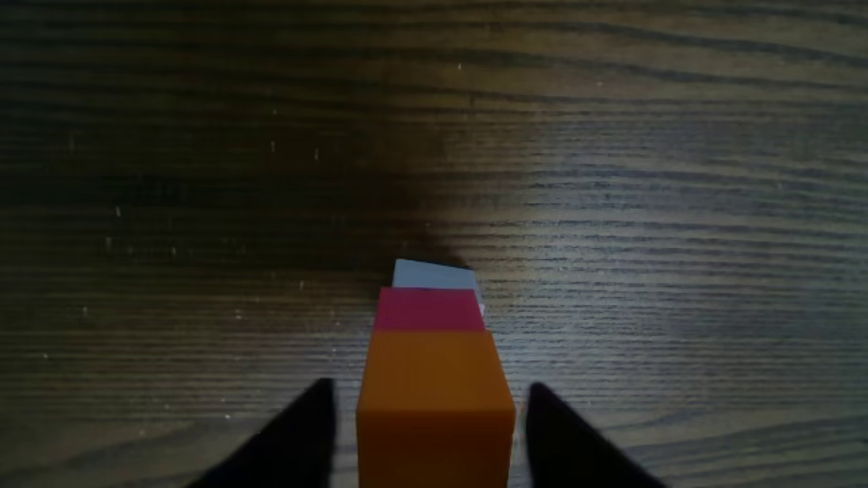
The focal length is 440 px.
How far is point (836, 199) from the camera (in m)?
0.14
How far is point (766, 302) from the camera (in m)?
0.15
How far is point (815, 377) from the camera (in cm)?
16.3
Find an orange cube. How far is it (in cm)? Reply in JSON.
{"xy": [436, 414], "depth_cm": 6.8}
